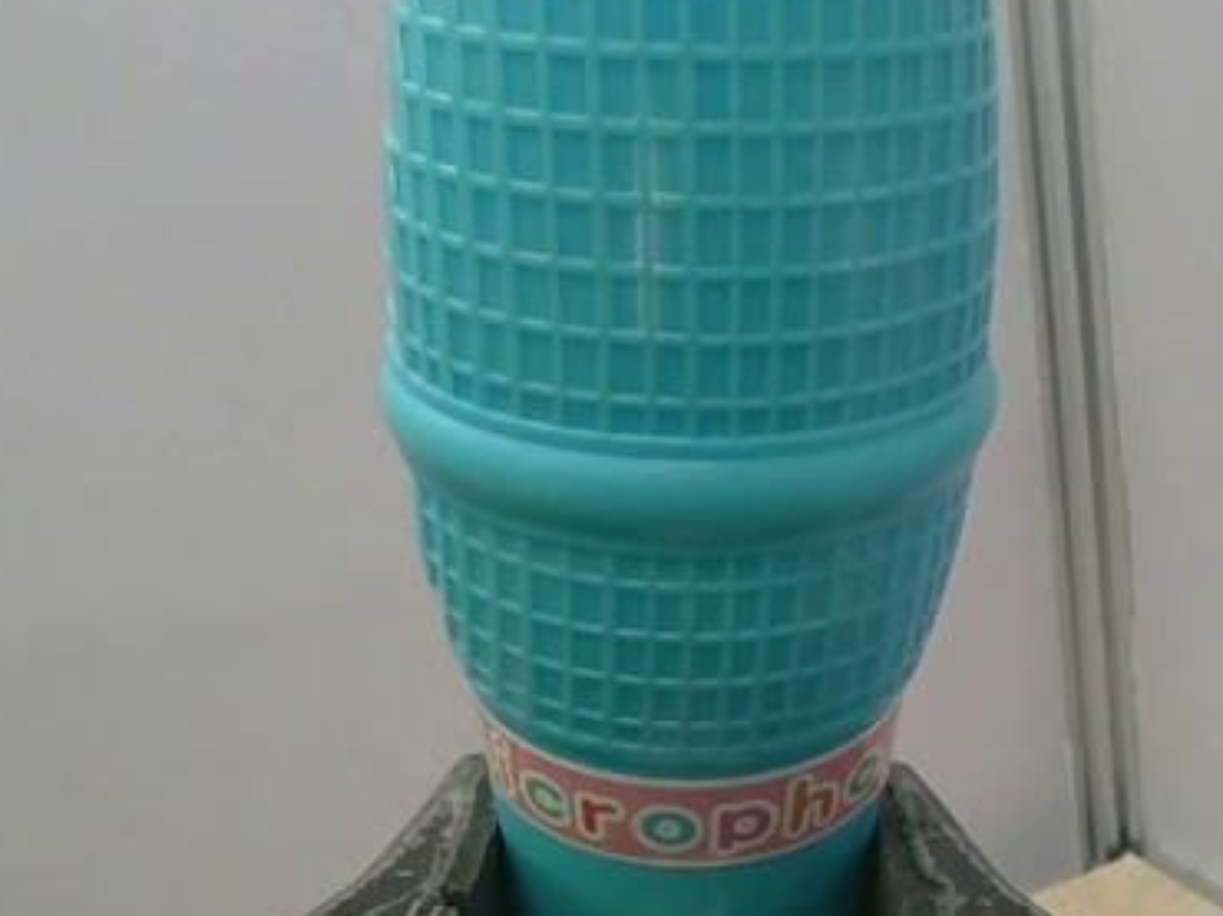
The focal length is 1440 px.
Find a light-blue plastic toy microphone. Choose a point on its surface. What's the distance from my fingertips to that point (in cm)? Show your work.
Where the fingertips would meet: at (706, 796), depth ≈ 14.9 cm
Light-blue plastic toy microphone: at (689, 143), depth ≈ 8.4 cm
Forward = object depth - fingertip depth = 8.4 - 14.9 = -6.5 cm
Right of the fingertips ≈ 0.1 cm
Down from the fingertips ≈ -4.7 cm
Straight-line distance = √(forward² + right² + down²) = √((-6.5)² + 0.1² + (-4.7)²) = 8.0 cm
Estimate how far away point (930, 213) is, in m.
0.092
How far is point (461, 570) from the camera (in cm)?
10.4
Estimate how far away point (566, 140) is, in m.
0.085
